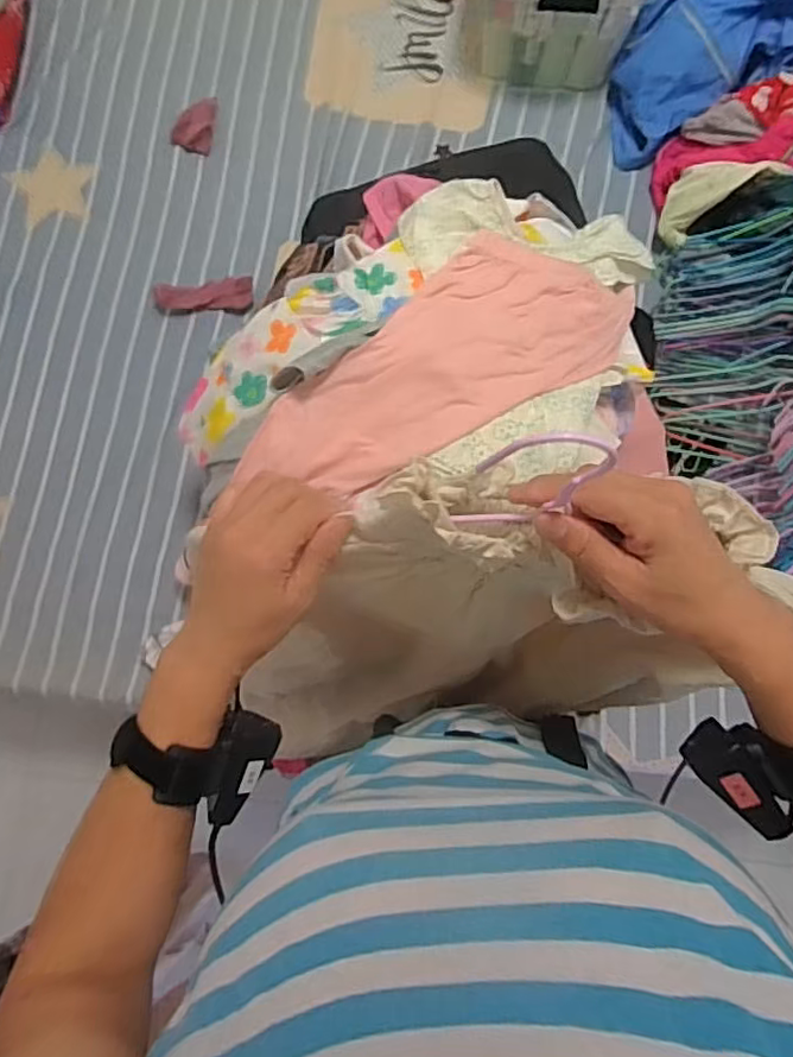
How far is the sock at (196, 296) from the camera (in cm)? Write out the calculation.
Edges: (152, 301), (253, 294)
Physical size ≈ 17.1 cm
Size in pixels = √((253 - 152)² + (301 - 294)²) = 101 px
Focal length ≈ 690 px
Depth = focal length × physical size / size in pixels = 690 × 17.1 / 101 = 116.8 cm
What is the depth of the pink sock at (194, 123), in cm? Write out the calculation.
Edges: (204, 98), (204, 156)
Physical size ≈ 10.1 cm
Size in pixels = 156 - 98 = 58 px
Depth = focal length × physical size / size in pixels = 690 × 10.1 / 58 = 120.2 cm
